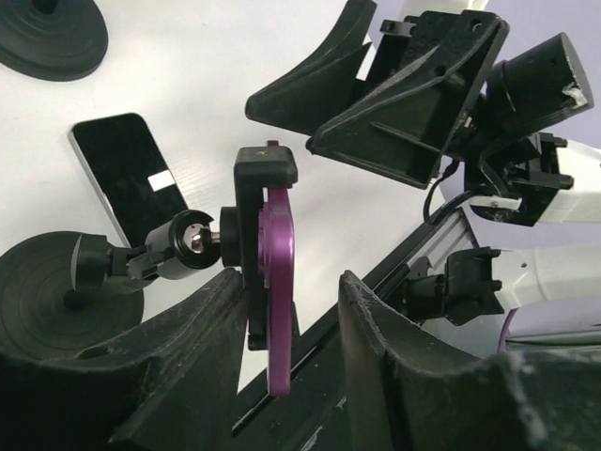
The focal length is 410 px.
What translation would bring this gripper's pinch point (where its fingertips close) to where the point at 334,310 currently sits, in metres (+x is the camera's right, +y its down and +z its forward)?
(0.047, 0.089, 0.362)

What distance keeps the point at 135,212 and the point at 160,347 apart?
0.31 meters

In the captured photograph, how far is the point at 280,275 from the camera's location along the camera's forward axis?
0.12m

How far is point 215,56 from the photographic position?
0.49m

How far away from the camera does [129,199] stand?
362 millimetres

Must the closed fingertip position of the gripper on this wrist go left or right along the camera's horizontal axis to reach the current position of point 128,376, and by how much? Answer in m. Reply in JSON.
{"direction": "left", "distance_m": 0.019}

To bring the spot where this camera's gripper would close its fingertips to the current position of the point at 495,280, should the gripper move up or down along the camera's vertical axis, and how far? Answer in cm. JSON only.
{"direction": "down", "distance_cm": 4.8}

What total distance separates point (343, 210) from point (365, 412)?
512mm

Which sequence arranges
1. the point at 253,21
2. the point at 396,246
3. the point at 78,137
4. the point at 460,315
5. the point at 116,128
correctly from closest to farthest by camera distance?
the point at 78,137
the point at 116,128
the point at 460,315
the point at 253,21
the point at 396,246

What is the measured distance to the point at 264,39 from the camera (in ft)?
1.85

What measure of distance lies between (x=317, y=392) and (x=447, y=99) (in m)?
0.35

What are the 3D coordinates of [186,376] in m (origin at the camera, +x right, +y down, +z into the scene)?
(-0.021, 0.028, 0.075)

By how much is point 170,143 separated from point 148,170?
4.8 centimetres

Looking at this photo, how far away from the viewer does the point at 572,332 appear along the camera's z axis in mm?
764

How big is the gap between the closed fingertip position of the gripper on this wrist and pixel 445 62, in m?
0.15

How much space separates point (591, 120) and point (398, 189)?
32.7cm

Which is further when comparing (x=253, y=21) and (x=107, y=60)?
(x=253, y=21)

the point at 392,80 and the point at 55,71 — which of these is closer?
the point at 392,80

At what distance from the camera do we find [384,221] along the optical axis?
2.117 feet

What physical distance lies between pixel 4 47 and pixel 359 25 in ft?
0.91

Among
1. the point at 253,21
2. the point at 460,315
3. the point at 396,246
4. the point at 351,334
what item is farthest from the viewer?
the point at 396,246

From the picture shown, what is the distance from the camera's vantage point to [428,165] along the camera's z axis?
0.804 ft

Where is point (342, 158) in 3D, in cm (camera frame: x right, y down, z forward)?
(2.3, -3.6, 22.0)

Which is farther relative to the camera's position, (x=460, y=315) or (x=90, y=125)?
(x=460, y=315)

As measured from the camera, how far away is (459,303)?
0.52m

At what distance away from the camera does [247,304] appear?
0.14 m

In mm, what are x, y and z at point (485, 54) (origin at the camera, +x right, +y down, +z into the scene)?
(102, -94, 222)
